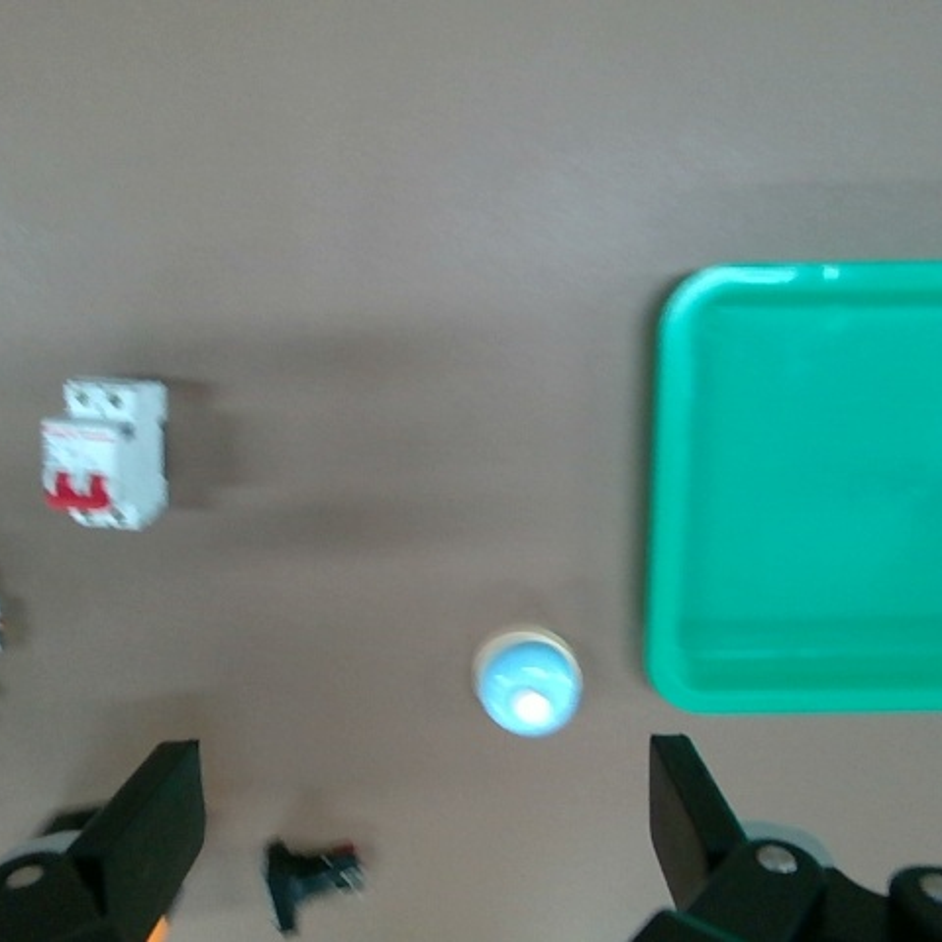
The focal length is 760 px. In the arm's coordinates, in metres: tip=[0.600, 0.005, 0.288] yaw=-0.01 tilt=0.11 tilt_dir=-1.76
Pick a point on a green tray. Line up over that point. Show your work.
Green tray: pixel (874, 515)
Going straight down, the gripper lands at: (462, 461)
Offset right in the image ≈ 0.249 m
Offset up in the image ≈ -0.036 m
Image right, in the arm's axes = (cos(yaw), sin(yaw)) = (cos(-0.01), sin(-0.01)) = (1.000, -0.010)
Image up, in the arm's axes = (-sin(yaw), cos(yaw)) = (0.010, 1.000)
Move = offset right × image right + offset up × image up = 0.249 × (1.000, -0.010) + (-0.036) × (0.010, 1.000) = (0.249, -0.038) m
New position = tip + move = (0.600, 0.005) + (0.249, -0.038) = (0.849, -0.033) m
Distance to move = √(0.249² + (-0.038)²) = 0.252 m
Lined up already (within 0.02 m)? 0.252 ≥ 0.02, so no
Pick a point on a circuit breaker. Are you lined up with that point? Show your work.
Circuit breaker: pixel (106, 446)
Going straight down, the gripper lands at: (462, 461)
Offset right in the image ≈ -0.178 m
Offset up in the image ≈ 0.024 m
Image right, in the arm's axes = (cos(yaw), sin(yaw)) = (cos(-0.01), sin(-0.01)) = (1.000, -0.010)
Image up, in the arm's axes = (-sin(yaw), cos(yaw)) = (0.010, 1.000)
Move = offset right × image right + offset up × image up = -0.178 × (1.000, -0.010) + 0.024 × (0.010, 1.000) = (-0.178, 0.026) m
New position = tip + move = (0.600, 0.005) + (-0.178, 0.026) = (0.422, 0.031) m
Distance to move = √((-0.178)² + 0.026²) = 0.180 m
Lined up (within 0.02 m)? 0.180 ≥ 0.02, so no
